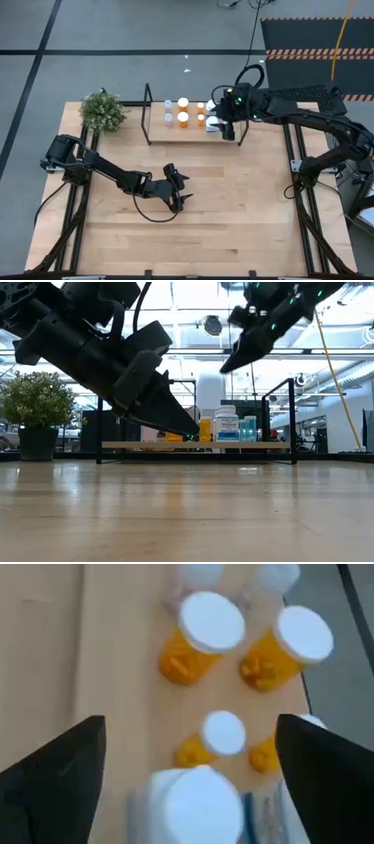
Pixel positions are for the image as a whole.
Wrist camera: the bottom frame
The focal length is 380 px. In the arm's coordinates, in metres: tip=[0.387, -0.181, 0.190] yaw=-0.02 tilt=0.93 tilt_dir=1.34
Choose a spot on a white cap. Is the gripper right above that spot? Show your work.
White cap: at (190, 802)
Spot straight below the gripper: (92, 825)
Gap right in the picture ≈ 0.025 m
Gap up in the picture ≈ -0.006 m (measured parallel to the ground, though from here the point appears above the landing spot)
Picture right, in the arm's axes = (cos(yaw), sin(yaw)) = (cos(-0.02), sin(-0.02)) = (1.000, -0.020)
Picture up, in the arm's axes = (-sin(yaw), cos(yaw)) = (0.020, 1.000)
Move = gap right × picture right + gap up × picture up = 0.025 × (1.000, -0.020) + (-0.006) × (0.020, 1.000) = (0.025, -0.007) m
Target = tip + move = (0.387, -0.181) + (0.025, -0.007) = (0.412, -0.188) m
Length of the move = √(0.025² + (-0.007)²) = 0.026 m
Lined up (within 0.02 m)? 0.026 ≥ 0.02, so no
